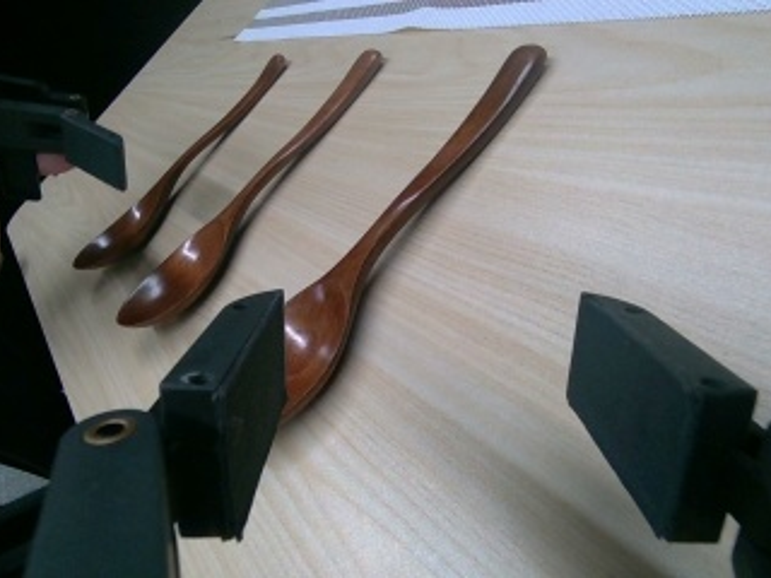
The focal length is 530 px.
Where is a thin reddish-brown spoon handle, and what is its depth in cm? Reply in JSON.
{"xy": [521, 68], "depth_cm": 19.2}
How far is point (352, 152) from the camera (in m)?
0.241
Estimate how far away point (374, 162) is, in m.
0.226
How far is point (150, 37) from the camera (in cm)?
62.9
